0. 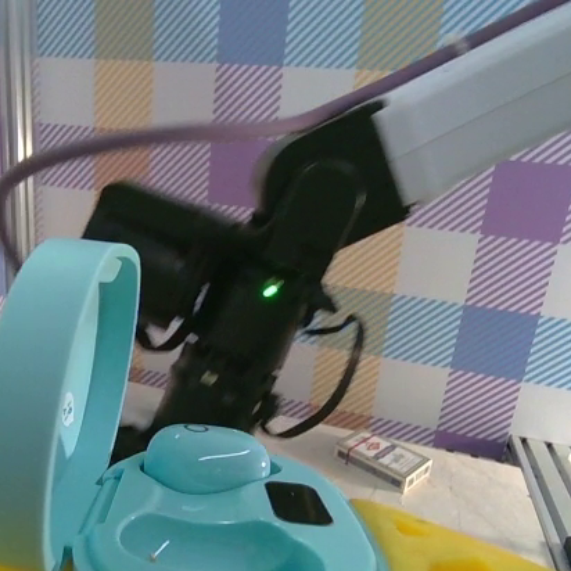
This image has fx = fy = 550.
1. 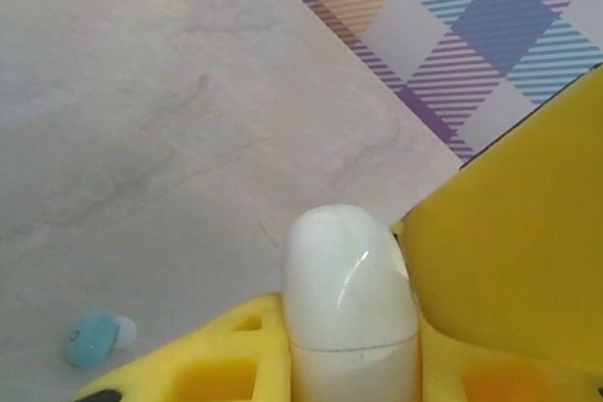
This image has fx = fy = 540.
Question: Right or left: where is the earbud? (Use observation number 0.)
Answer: Left.

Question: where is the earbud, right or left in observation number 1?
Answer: Left.

